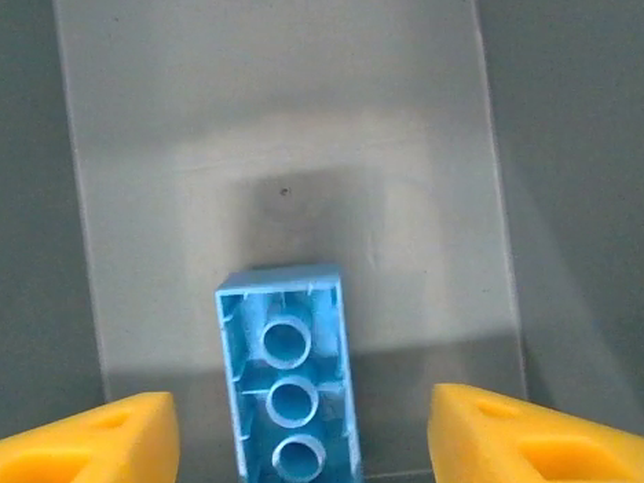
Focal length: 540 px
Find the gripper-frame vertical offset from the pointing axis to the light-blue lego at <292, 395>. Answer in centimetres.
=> Down 3.1 centimetres.
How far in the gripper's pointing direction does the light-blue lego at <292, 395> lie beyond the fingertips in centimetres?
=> 3.6 centimetres.
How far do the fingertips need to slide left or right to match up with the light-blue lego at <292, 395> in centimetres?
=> Left 0.2 centimetres.
